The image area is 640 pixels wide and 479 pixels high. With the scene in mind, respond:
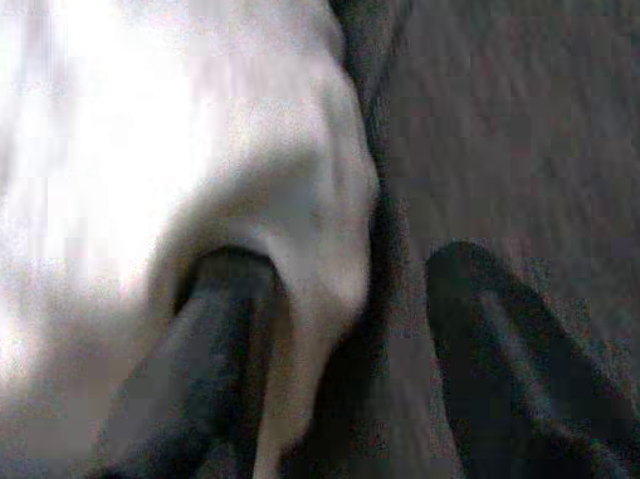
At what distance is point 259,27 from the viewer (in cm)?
11.6

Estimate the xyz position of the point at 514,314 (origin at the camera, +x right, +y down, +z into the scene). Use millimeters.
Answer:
(27, 10, 71)

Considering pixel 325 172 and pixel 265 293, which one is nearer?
pixel 265 293

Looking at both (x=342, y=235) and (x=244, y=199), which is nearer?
(x=244, y=199)

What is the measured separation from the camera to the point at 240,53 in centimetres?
10.6

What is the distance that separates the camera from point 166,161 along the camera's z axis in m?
0.09

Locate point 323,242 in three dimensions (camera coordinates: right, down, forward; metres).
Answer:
(0.001, 0.001, 0.111)

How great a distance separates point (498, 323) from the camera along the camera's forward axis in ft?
0.23

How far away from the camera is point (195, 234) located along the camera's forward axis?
0.274 feet

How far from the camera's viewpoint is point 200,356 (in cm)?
6.4

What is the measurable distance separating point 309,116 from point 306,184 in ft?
0.05

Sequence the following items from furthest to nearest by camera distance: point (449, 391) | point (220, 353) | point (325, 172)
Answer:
point (325, 172)
point (449, 391)
point (220, 353)

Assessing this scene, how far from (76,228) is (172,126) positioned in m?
0.03

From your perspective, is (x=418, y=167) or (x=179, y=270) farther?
(x=418, y=167)

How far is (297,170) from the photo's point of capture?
10.0cm

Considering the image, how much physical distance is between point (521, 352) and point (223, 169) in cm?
5.5

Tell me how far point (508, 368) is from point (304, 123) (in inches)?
2.43

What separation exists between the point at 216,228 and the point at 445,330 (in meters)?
0.04

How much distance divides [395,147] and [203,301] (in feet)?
0.24

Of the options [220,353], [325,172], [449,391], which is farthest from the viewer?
[325,172]

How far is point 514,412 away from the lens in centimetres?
6.3

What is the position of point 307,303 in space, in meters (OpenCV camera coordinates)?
(-0.003, 0.014, 0.107)

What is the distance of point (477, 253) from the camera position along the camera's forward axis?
94 millimetres
